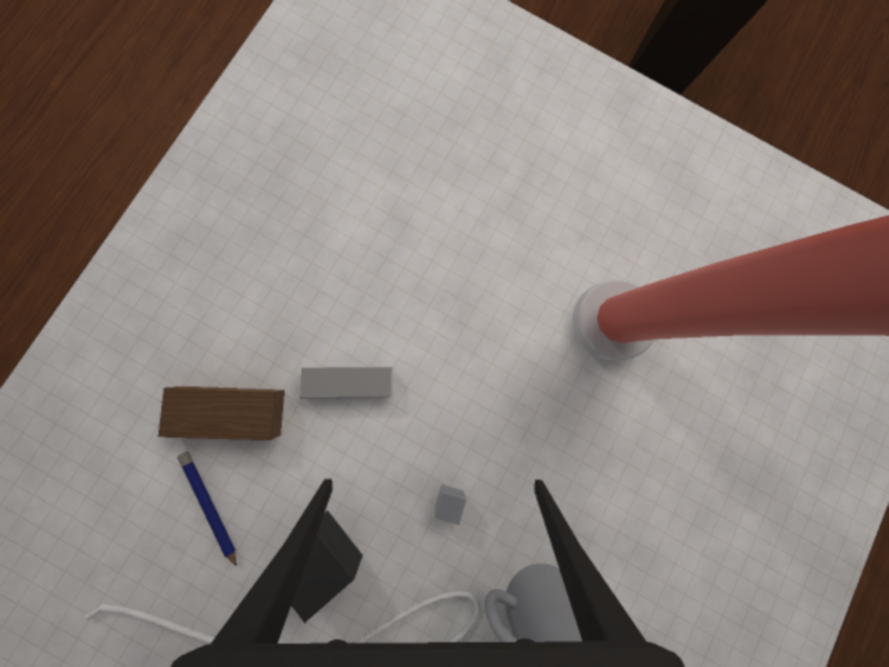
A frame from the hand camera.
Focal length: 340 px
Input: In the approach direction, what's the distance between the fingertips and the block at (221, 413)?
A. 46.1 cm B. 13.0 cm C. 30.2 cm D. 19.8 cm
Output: D
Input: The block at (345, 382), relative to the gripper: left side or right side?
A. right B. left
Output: B
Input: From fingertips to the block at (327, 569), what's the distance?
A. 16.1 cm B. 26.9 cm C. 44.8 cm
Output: B
